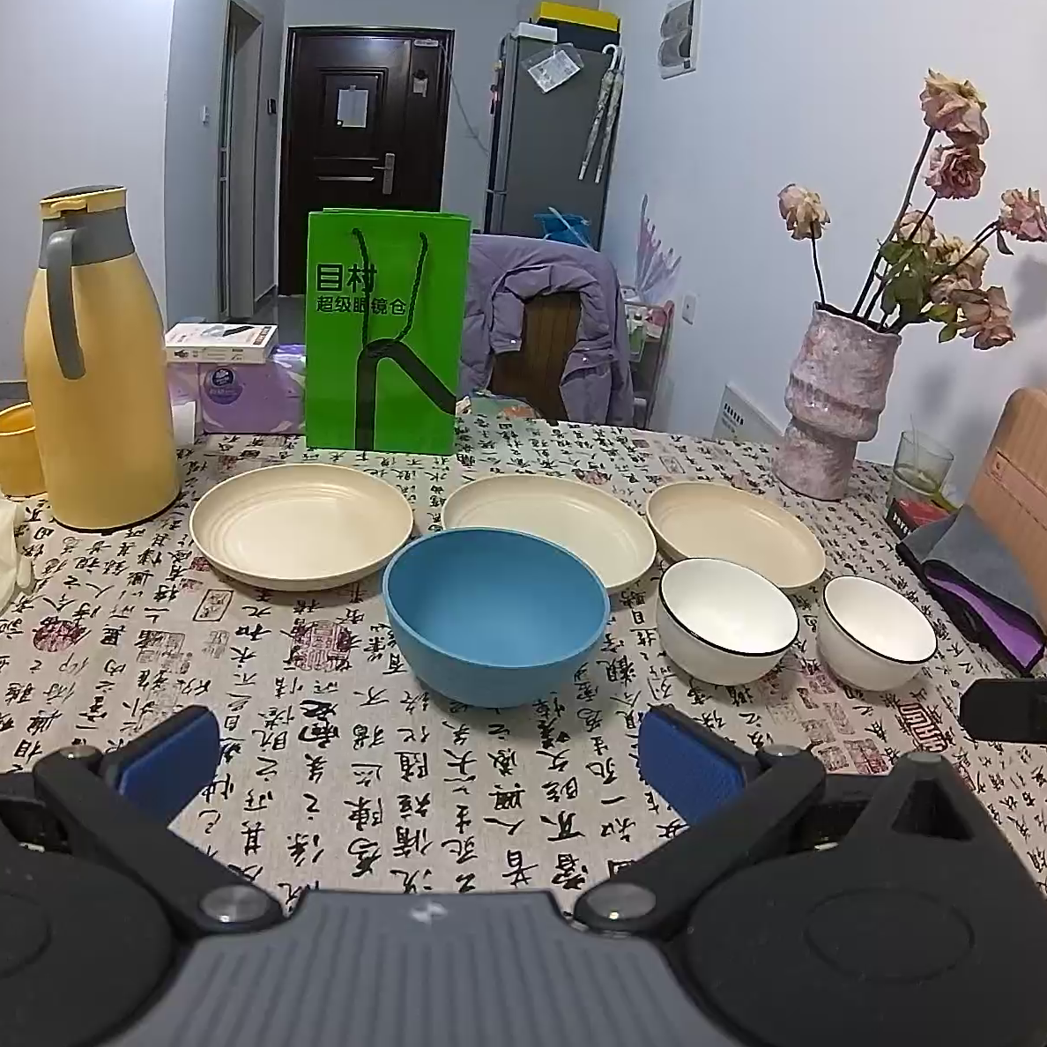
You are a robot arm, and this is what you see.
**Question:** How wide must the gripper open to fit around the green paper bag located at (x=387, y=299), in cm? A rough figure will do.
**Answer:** 17 centimetres.

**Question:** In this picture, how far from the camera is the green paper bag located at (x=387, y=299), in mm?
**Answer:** 679 millimetres.

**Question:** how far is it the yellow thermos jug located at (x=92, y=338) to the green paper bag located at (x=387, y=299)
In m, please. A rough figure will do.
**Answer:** 0.32 metres.

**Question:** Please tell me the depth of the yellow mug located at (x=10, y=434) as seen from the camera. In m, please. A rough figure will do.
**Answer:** 0.59 metres.

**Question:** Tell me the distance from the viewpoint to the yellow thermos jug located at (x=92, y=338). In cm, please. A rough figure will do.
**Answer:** 49 centimetres.

